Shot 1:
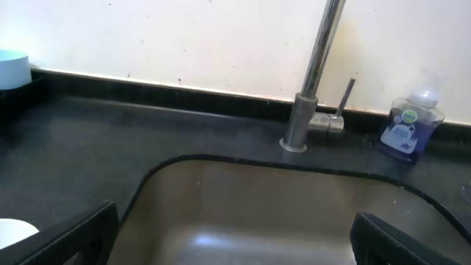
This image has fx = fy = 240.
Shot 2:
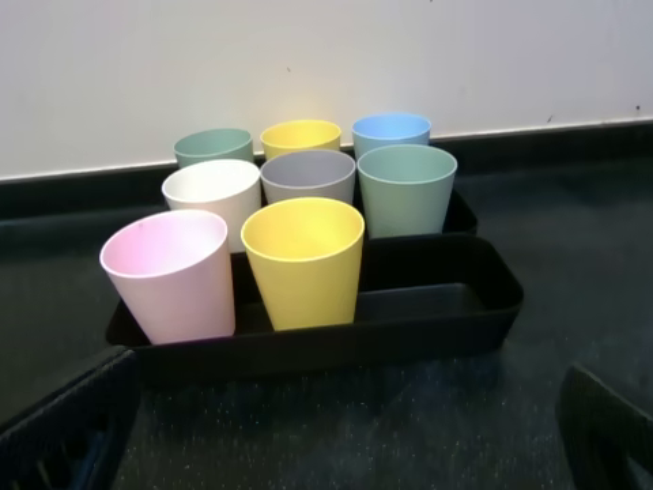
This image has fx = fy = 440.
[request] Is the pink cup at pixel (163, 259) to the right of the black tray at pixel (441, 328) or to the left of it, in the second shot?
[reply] left
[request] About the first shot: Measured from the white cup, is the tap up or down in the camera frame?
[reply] down
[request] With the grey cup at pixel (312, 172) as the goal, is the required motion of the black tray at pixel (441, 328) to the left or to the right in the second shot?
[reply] left
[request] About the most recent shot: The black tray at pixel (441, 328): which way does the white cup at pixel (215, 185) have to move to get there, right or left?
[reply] right
